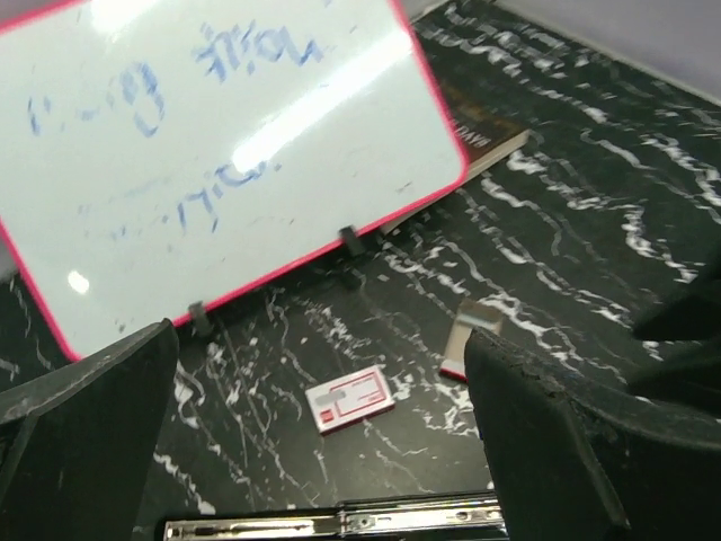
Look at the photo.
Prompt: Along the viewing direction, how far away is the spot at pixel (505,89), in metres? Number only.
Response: 0.642

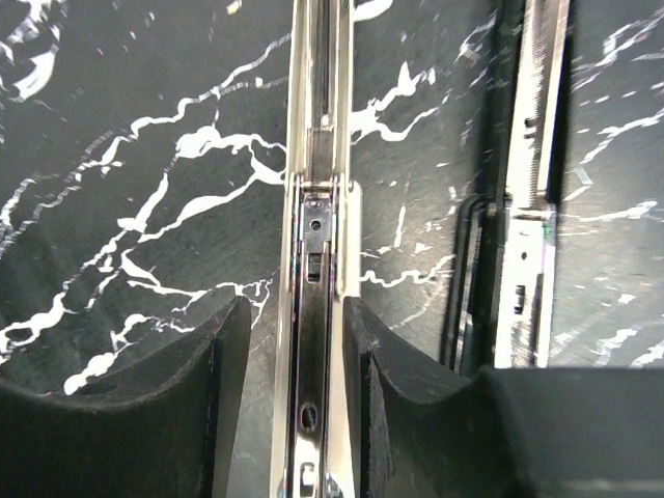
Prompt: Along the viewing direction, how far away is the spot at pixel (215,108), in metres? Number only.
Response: 0.200

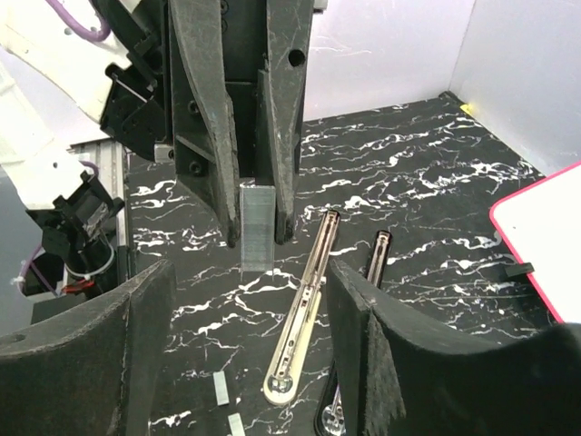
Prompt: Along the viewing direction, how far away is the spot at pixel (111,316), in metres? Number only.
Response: 0.087

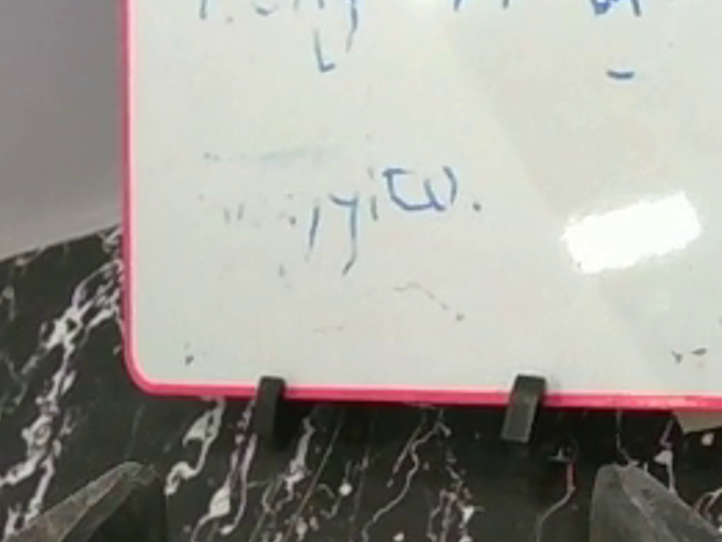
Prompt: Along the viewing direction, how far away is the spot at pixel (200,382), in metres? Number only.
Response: 0.660

